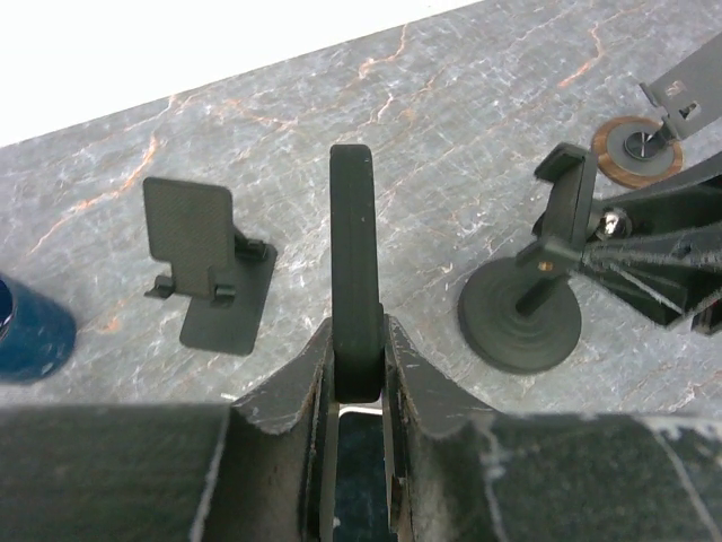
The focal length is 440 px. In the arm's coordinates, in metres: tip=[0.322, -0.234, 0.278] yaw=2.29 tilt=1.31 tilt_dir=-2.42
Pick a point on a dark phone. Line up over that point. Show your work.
Dark phone: pixel (353, 260)
Going straight down, the gripper lands at: (362, 328)
Error right in the picture ≈ -0.001 m
Error up in the picture ≈ 0.003 m
Picture right, in the arm's axes = (cos(yaw), sin(yaw)) = (cos(2.29), sin(2.29)) = (-0.659, 0.752)
Picture up, in the arm's axes = (-sin(yaw), cos(yaw)) = (-0.752, -0.659)
Move = error right * picture right + error up * picture up = -0.001 * (-0.659, 0.752) + 0.003 * (-0.752, -0.659) = (-0.002, -0.003) m
New position = tip + move = (0.322, -0.234) + (-0.002, -0.003) = (0.320, -0.237) m
Length of the move = sqrt((-0.002)^2 + (-0.003)^2) = 0.004 m
Already lined up (within 0.02 m)? 0.004 < 0.02, so yes
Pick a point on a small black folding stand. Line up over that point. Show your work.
Small black folding stand: pixel (209, 265)
Going straight down, the gripper lands at: (362, 328)
Error right in the picture ≈ -0.124 m
Error up in the picture ≈ 0.102 m
Picture right, in the arm's axes = (cos(yaw), sin(yaw)) = (cos(2.29), sin(2.29)) = (-0.659, 0.752)
Picture up, in the arm's axes = (-sin(yaw), cos(yaw)) = (-0.752, -0.659)
Move = error right * picture right + error up * picture up = -0.124 * (-0.659, 0.752) + 0.102 * (-0.752, -0.659) = (0.005, -0.160) m
New position = tip + move = (0.322, -0.234) + (0.005, -0.160) = (0.327, -0.394) m
Length of the move = sqrt(0.005^2 + (-0.160)^2) = 0.160 m
Already lined up (within 0.02 m)? 0.160 >= 0.02, so no
